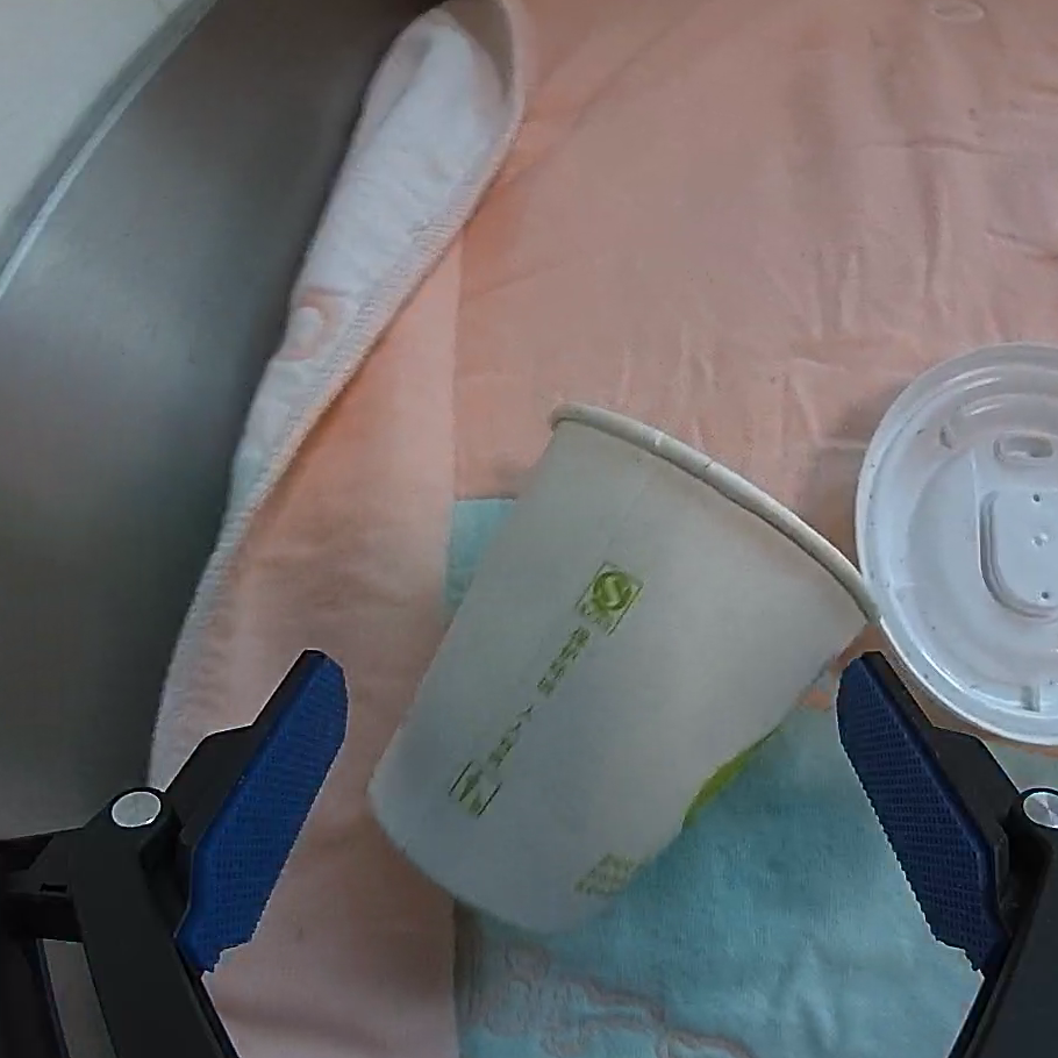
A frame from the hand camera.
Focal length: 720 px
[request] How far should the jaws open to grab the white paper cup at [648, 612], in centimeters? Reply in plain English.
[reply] The span of the white paper cup at [648, 612] from edge to edge is 5.5 centimeters.
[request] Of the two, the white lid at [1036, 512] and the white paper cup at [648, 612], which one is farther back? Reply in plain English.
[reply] From the camera's viewpoint, the farther of the white lid at [1036, 512] and the white paper cup at [648, 612] is the white lid.
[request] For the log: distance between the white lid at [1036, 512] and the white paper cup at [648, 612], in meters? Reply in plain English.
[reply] Between the white lid at [1036, 512] and the white paper cup at [648, 612], the distance is 0.107 meters.
